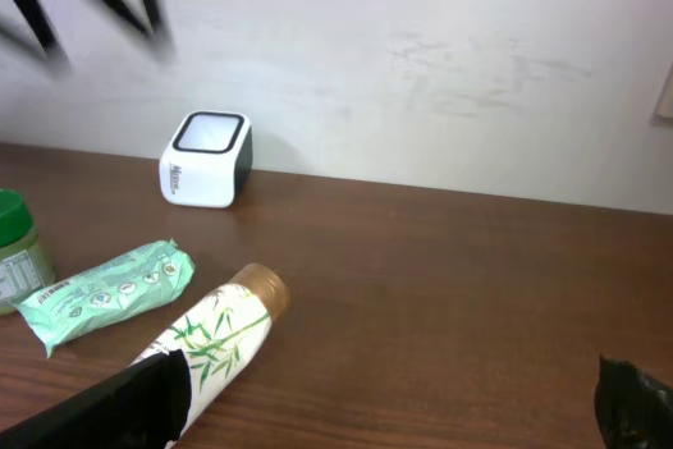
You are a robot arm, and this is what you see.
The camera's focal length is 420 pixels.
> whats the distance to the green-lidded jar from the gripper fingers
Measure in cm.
36.5
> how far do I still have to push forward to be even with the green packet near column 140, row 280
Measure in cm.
21.2
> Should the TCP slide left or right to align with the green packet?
left
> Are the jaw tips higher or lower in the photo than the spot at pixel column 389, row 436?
higher
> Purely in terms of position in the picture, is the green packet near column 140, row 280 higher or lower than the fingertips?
higher
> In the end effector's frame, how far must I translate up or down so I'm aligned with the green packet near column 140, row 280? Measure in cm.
down 10.5
